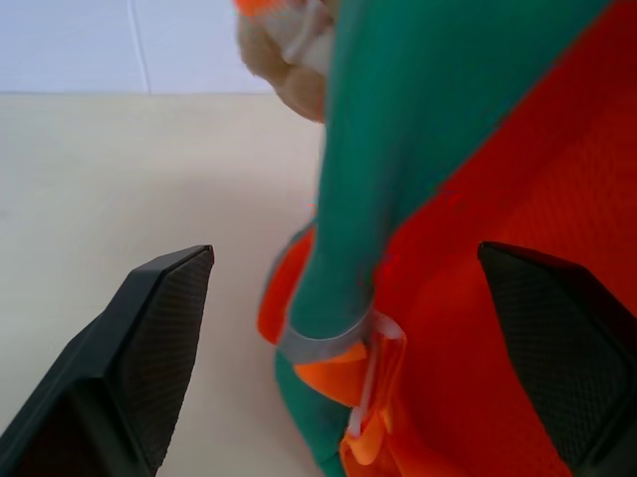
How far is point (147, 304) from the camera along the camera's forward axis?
0.219 ft

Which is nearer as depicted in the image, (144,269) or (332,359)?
(144,269)

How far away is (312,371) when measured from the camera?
11.5cm

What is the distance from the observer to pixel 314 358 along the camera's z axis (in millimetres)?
114

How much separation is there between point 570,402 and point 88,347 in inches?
3.25

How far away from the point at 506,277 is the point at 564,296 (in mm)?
19

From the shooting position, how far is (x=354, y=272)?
0.098 meters

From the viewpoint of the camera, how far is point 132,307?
0.217 feet

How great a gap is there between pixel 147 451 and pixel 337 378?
0.061m

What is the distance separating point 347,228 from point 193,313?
40 millimetres

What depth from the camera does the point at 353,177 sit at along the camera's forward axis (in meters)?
0.076

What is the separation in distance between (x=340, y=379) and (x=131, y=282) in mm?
69

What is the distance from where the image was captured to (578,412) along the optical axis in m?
0.068

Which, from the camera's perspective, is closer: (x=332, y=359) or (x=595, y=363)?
(x=595, y=363)

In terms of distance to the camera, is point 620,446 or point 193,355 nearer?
point 620,446

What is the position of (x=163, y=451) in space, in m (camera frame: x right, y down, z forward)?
(-0.028, 0.039, 0.072)

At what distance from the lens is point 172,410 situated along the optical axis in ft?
0.247

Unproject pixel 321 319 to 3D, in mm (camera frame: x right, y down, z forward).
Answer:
(2, 23, 110)

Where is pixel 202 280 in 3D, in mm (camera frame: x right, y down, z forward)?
(-27, 10, 95)

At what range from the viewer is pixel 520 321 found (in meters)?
0.085
